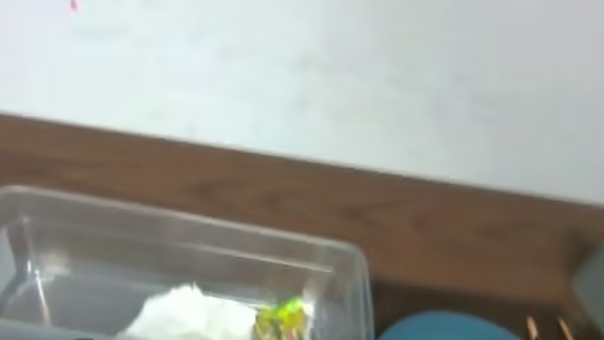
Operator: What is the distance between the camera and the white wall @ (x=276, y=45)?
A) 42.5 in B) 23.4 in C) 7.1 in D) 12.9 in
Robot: B
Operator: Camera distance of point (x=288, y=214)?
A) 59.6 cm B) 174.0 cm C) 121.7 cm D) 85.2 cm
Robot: A
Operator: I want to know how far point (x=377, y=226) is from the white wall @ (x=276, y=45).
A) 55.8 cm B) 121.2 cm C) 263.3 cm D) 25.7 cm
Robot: D
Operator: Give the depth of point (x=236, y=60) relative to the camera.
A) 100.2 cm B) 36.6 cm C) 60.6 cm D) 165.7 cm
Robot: C
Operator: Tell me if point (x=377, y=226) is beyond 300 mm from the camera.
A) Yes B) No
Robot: A
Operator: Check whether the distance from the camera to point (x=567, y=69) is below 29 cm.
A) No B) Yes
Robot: A
